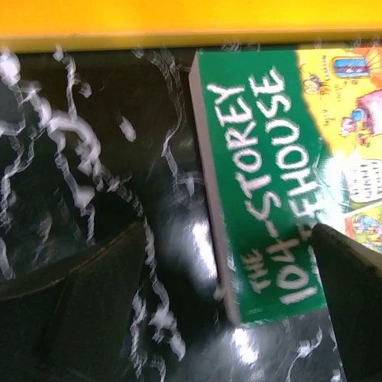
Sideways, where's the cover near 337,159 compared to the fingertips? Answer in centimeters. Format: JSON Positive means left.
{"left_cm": -5.4}
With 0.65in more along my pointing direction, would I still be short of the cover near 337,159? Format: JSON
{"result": true}
